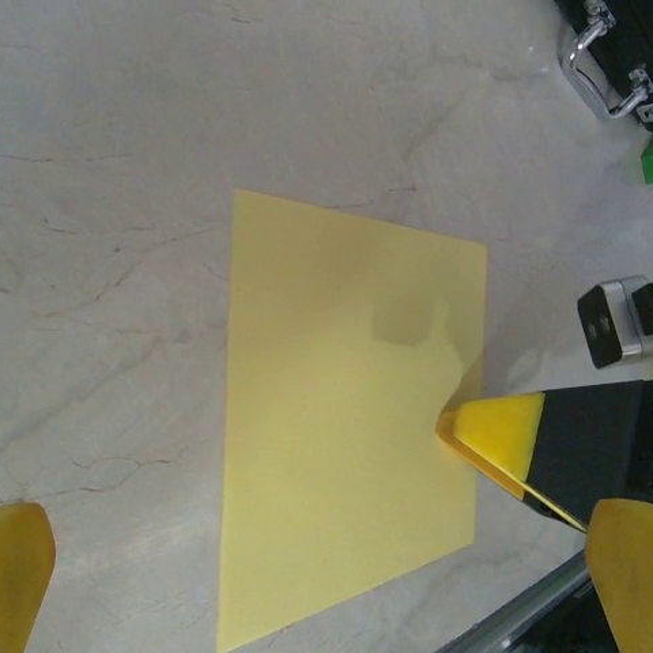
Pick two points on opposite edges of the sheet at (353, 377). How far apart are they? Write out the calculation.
Physical span ~ 19.7 cm
Edges: (343, 601), (361, 217)
Span in the image = sqrt((361 - 343)**2 + (601 - 217)**2) = 384 px
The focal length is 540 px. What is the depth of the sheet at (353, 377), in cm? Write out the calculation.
Distance = focal length * physical span / span in the image = 540 * 19.7 / 384 = 27.7 cm
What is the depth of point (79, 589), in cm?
18.7
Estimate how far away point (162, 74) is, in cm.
19.9
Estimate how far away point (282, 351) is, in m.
0.242
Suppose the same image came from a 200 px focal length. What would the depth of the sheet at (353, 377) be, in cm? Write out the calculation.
Distance = focal length * physical span / span in the image = 200 * 19.7 / 384 = 10.3 cm
